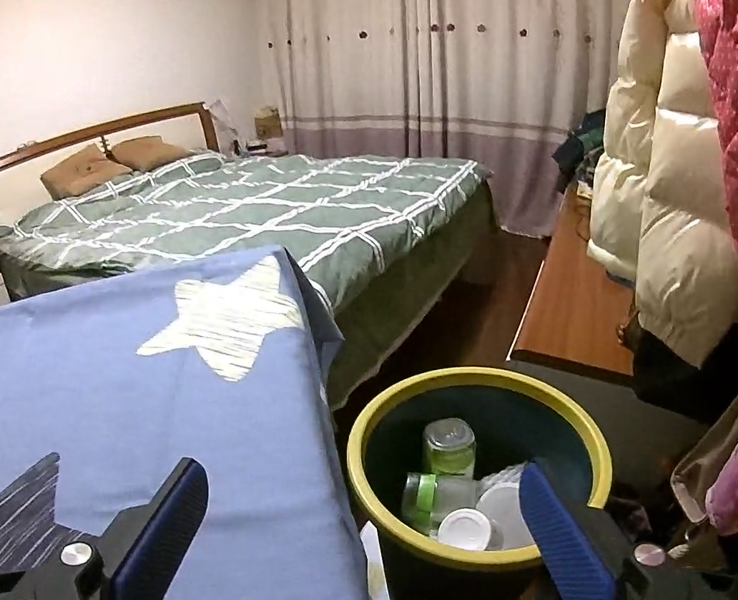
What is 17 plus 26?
17 plus 26 is 43.
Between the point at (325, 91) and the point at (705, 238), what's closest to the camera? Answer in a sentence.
It's the point at (705, 238).
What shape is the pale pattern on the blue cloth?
A five-pointed star
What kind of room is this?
A bedroom
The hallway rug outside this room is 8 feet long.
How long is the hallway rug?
The hallway rug is 8 feet long.
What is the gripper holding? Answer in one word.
Nothing
